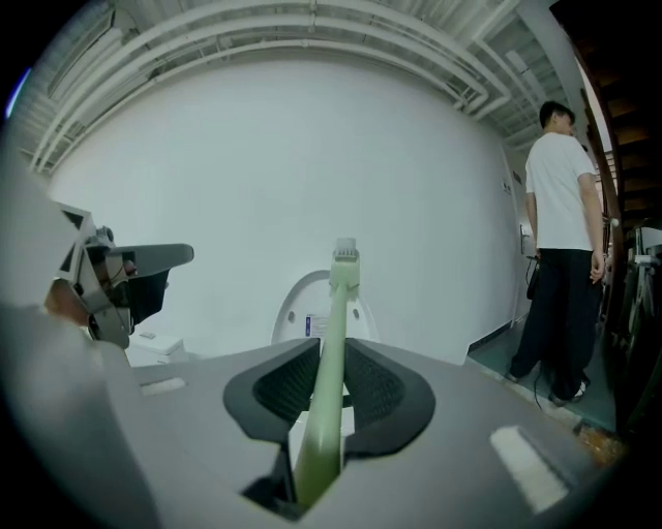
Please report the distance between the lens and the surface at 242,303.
around 607 mm
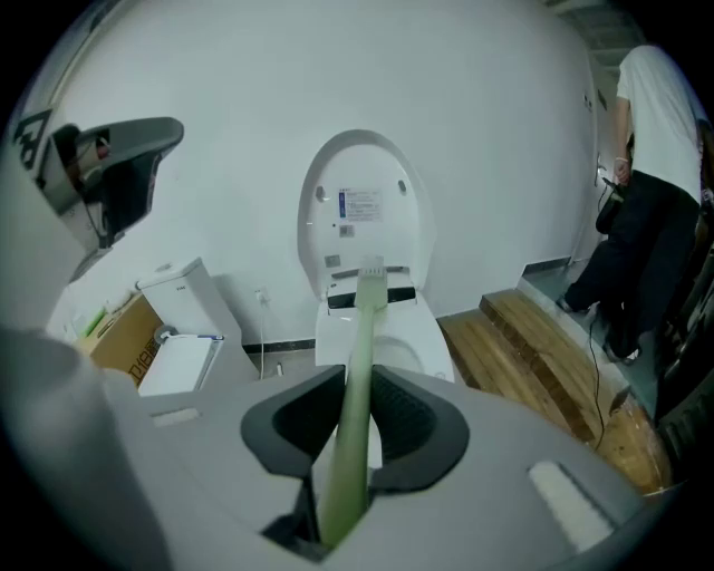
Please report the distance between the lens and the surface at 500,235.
around 719 mm
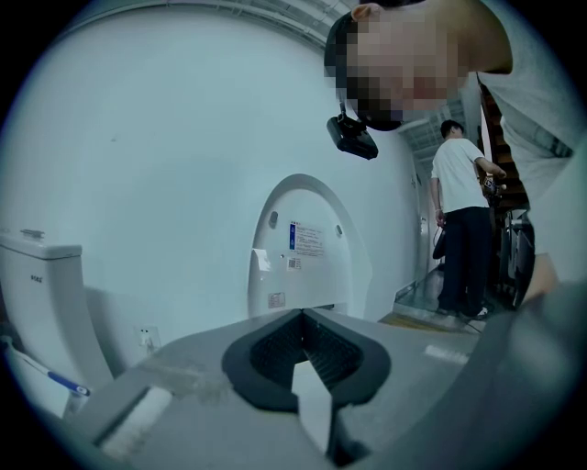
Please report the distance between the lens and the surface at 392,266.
around 994 mm
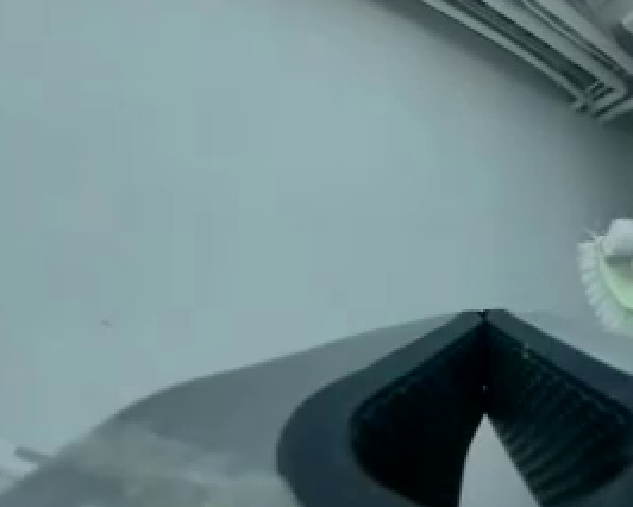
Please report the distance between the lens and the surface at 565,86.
around 1559 mm
